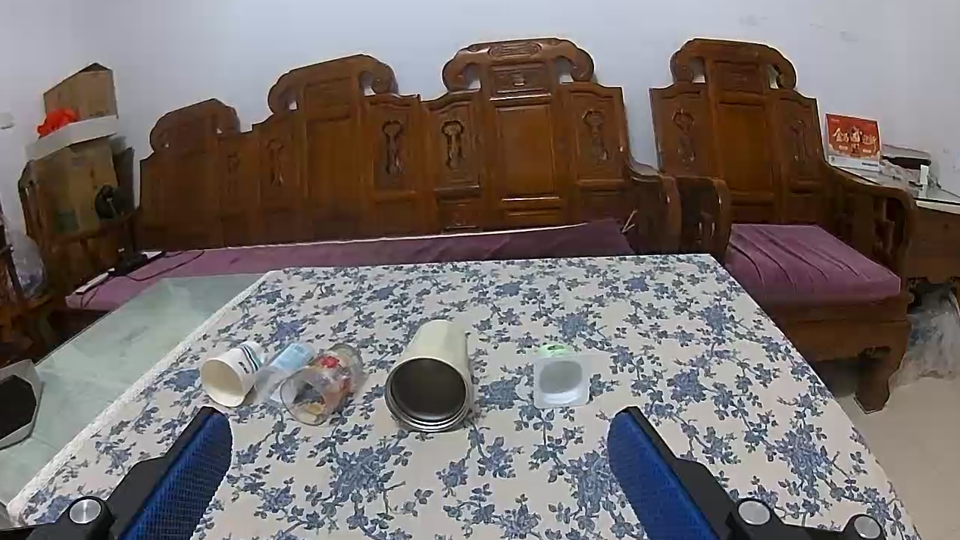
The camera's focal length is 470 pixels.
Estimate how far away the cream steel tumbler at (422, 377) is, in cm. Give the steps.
Real span ≈ 9.1 cm
Opposite edges: (386, 383), (471, 371)
Apparent span = sqrt((471 - 386)^2 + (383 - 371)^2) = 86 px
Depth = focal length * real span / apparent span = 470 * 9.1 / 86 = 49.7 cm
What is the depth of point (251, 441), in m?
0.499
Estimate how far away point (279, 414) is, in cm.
54.7
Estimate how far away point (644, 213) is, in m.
1.141
